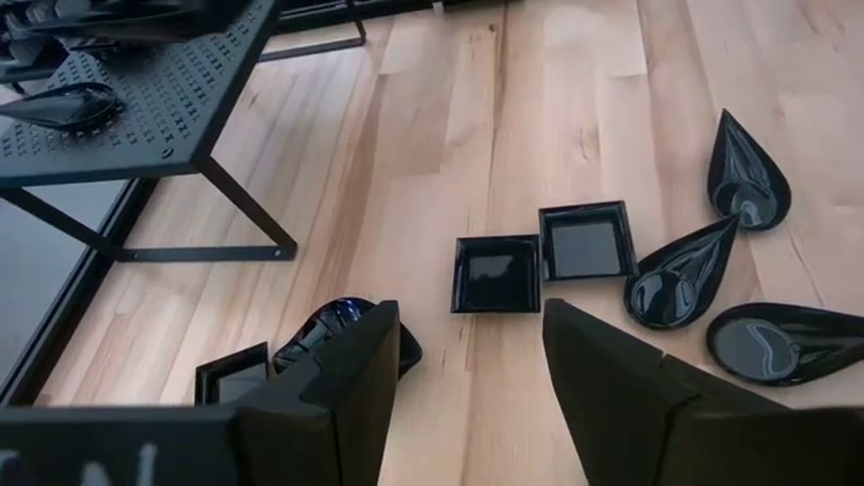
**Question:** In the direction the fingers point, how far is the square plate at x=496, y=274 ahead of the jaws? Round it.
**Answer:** 8 in

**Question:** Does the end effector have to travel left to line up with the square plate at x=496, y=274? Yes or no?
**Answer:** no

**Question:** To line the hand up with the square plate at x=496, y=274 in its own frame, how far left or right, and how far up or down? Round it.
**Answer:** right: 1 in / down: 3 in

